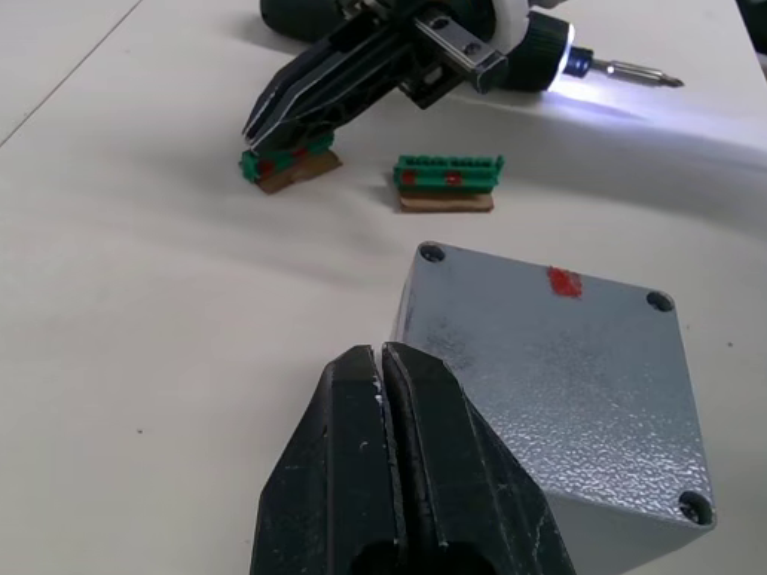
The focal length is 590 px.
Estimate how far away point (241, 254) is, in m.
0.230
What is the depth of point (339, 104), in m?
0.239
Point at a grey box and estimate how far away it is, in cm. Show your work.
Location: (568, 361)
Endpoints: (484, 254), (698, 536)
Size in pixels = √((698 - 484)² + (536 - 254)²) = 354 px
Real size ≈ 8.3 cm
Distance = focal length × real size / size in pixels = 590 × 8.3 / 354 = 13.8 cm
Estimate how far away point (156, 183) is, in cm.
24.9
